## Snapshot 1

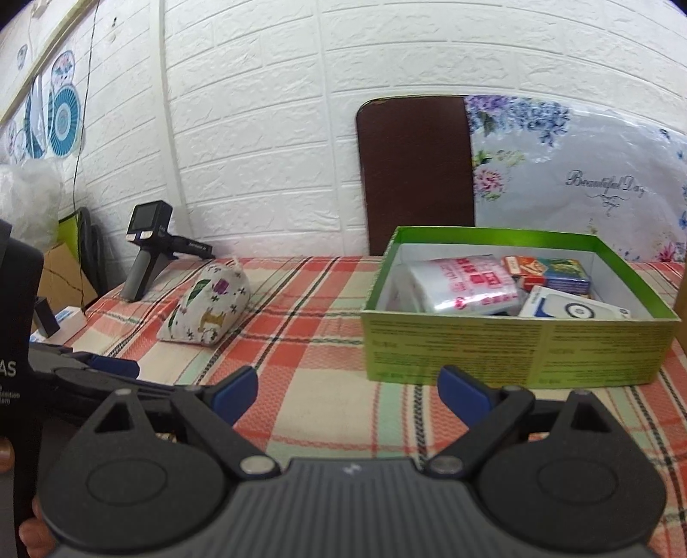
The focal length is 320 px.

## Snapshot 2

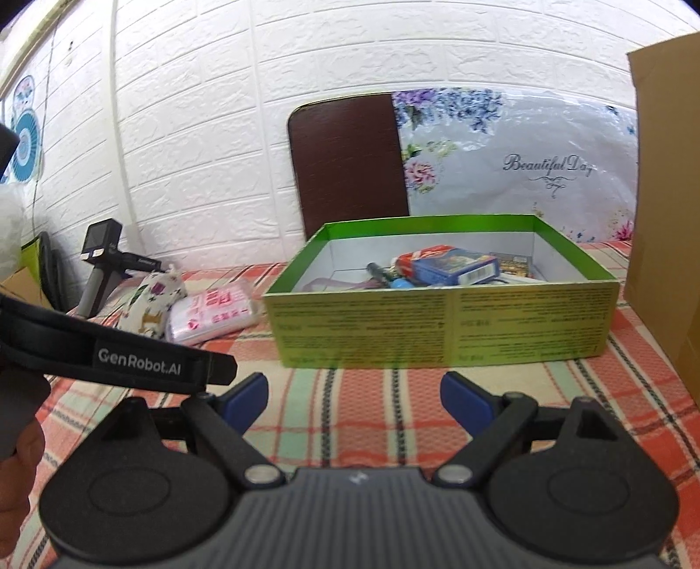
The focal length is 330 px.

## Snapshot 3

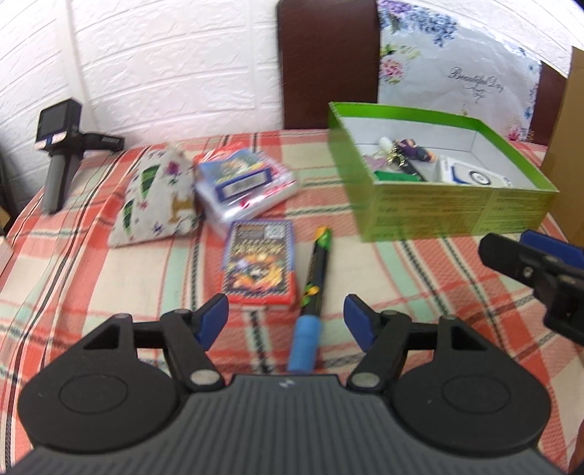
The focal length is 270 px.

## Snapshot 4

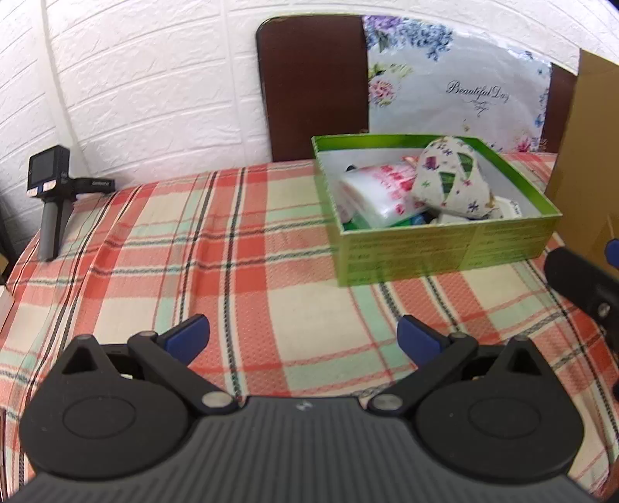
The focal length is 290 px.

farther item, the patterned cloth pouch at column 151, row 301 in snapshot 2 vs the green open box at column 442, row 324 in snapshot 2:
patterned cloth pouch
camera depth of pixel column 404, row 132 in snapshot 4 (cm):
47.0
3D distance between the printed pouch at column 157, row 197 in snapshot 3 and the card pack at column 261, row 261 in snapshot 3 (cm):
12.2
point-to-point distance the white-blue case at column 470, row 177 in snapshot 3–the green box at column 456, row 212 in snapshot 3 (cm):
9.1
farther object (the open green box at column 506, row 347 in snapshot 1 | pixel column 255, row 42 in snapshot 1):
pixel column 255, row 42 in snapshot 1
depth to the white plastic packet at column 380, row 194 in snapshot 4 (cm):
29.7
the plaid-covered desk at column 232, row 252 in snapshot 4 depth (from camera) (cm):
32.3
